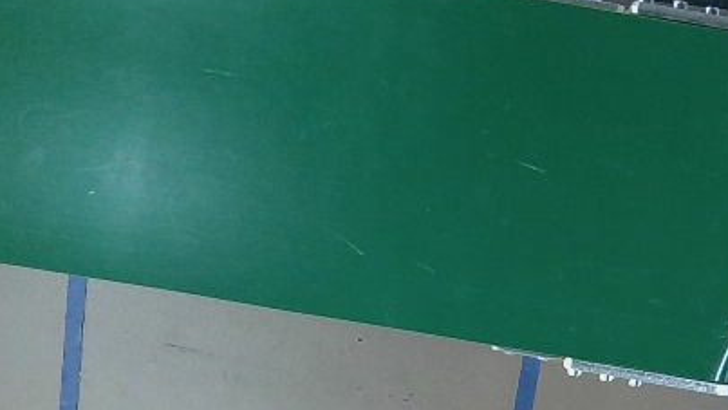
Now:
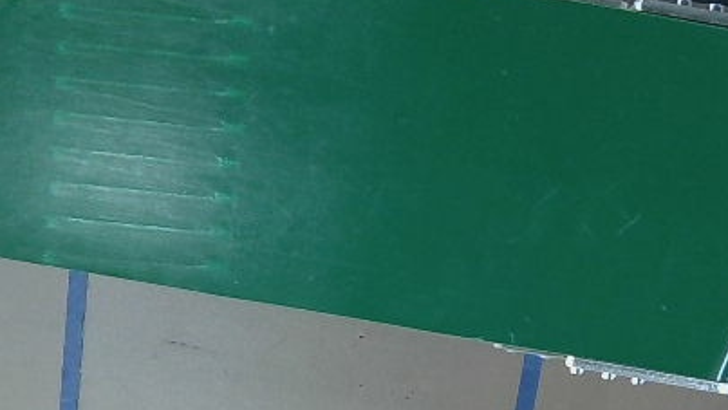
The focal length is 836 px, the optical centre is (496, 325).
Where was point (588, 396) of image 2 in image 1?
[585, 398]
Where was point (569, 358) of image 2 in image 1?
[567, 360]
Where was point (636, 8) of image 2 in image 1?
[633, 11]
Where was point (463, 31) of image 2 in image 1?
[459, 34]
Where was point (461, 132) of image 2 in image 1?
[458, 135]
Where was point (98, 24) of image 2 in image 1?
[96, 28]
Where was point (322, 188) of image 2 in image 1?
[319, 191]
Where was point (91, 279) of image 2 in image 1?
[89, 282]
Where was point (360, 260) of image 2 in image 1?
[357, 263]
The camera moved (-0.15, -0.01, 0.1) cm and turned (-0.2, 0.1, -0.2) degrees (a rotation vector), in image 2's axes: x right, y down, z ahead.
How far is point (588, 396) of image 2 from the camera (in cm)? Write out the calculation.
Same point in image 1: (585, 398)
Lens distortion: small
Without the rotation = (585, 398) rotated by (0.2, -0.1, 0.2) degrees = (583, 395)
Parallax in x = 583 - 588 = -5 px, too small to triangulate
Estimated depth: about 45.2 cm
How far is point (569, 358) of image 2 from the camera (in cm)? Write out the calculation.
Same point in image 1: (567, 360)
Lens distortion: small
Without the rotation = (567, 360) rotated by (0.2, -0.1, 0.2) degrees = (565, 357)
Parallax in x = 565 - 569 = -4 px, too small to triangulate
Estimated depth: about 37.3 cm
